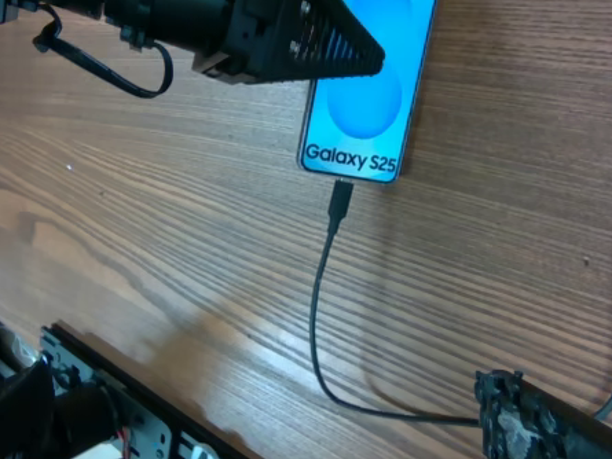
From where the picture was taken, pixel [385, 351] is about 32 centimeters away.
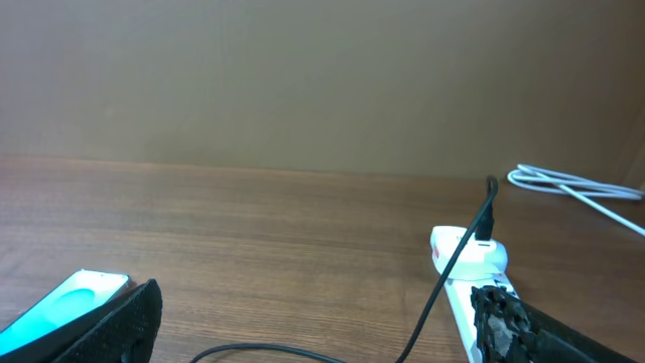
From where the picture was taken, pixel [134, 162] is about 67 centimeters away.
